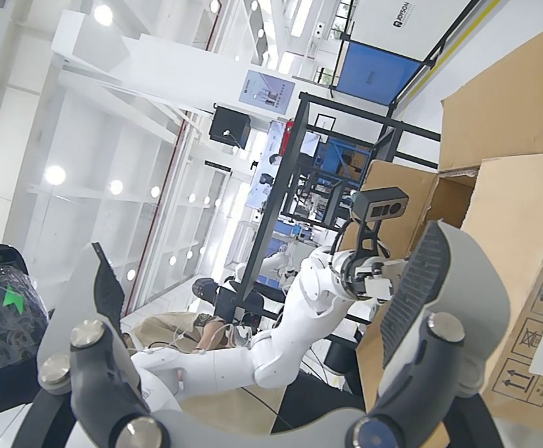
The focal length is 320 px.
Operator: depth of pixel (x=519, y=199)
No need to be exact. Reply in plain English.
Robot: That's 0.30 metres.
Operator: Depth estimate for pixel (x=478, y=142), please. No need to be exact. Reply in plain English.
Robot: Around 0.39 metres.
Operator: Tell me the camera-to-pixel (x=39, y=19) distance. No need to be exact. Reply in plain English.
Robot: Close to 2.57 metres.
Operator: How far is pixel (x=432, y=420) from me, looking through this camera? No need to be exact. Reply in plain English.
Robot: Approximately 0.06 metres.
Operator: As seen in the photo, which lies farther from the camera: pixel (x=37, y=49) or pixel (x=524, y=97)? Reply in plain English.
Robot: It's pixel (x=37, y=49).
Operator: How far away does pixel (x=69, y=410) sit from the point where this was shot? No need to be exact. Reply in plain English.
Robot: The depth is 0.08 metres.
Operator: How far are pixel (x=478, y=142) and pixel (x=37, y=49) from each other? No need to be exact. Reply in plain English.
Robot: I'd say 3.50 metres.
